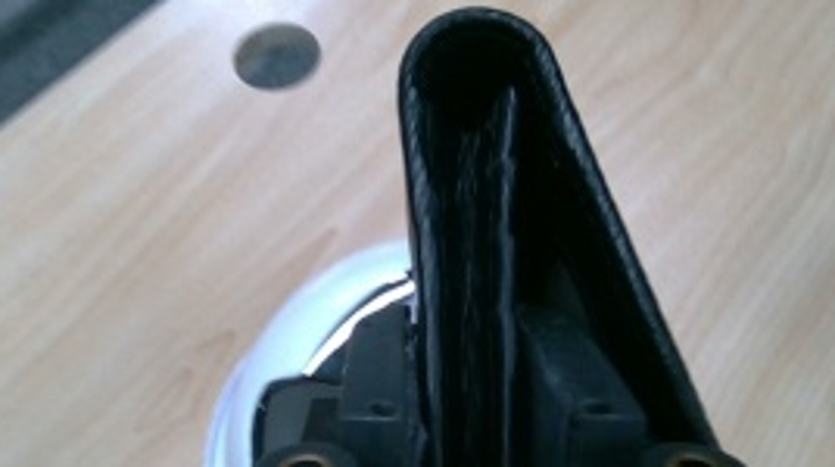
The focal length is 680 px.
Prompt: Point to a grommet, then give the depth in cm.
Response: (278, 54), 38 centimetres

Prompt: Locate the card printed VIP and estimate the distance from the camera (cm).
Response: Not found.

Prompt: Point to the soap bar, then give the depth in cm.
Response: Not in frame.

